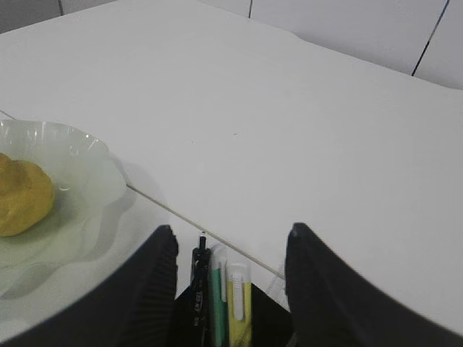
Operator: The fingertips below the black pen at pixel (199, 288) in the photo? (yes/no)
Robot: no
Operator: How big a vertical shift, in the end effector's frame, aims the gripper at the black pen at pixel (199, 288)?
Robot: down: 85 millimetres
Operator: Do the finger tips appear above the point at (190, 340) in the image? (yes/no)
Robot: yes
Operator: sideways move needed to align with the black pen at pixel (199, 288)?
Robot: left: 17 millimetres
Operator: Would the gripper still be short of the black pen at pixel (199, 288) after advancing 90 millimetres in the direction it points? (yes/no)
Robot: no
